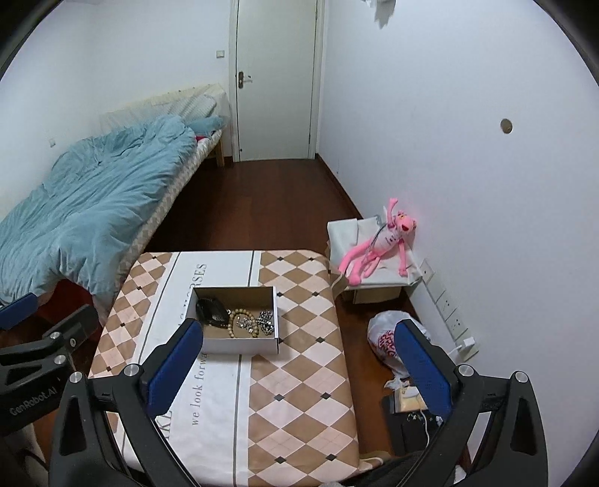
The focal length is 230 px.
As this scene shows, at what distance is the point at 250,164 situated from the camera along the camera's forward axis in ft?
7.92

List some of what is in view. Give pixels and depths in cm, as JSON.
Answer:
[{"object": "pink plush toy", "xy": [378, 247], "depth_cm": 99.6}]

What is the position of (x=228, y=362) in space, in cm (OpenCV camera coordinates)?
(-13.7, 21.0, 40.6)

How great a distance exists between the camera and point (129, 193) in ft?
2.20

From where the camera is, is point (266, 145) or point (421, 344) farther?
point (266, 145)

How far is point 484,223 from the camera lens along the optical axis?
53.4cm

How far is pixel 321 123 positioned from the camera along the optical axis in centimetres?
218.5

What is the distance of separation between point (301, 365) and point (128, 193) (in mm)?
826

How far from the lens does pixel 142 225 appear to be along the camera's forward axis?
28.41 inches

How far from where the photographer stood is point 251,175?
2.17 m

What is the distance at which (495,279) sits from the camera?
498 millimetres

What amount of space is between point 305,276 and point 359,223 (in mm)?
694

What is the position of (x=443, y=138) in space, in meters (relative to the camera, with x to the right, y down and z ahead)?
(0.533, -0.428, 0.643)

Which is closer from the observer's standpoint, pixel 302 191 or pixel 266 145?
pixel 302 191

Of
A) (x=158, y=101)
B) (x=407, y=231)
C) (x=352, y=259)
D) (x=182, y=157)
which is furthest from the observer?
(x=158, y=101)

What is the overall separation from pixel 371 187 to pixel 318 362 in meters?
1.16

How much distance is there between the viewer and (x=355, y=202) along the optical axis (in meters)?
1.60

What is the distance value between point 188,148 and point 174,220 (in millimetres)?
579
